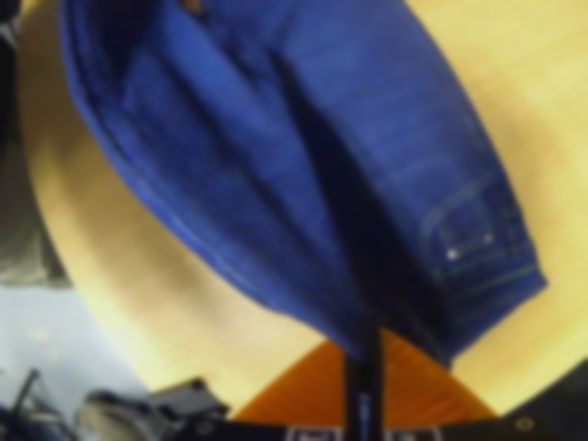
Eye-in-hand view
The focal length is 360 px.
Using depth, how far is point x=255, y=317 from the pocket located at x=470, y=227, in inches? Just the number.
7.1
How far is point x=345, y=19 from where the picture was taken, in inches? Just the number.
9.1
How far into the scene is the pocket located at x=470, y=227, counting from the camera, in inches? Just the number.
8.3
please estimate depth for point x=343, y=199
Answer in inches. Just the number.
9.2
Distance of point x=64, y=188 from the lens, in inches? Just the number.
11.4
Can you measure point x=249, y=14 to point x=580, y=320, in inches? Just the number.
17.3
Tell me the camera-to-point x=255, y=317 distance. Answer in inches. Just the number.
10.7
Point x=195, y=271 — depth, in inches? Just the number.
10.9
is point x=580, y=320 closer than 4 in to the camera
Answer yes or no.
no
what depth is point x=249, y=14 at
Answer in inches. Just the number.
9.4
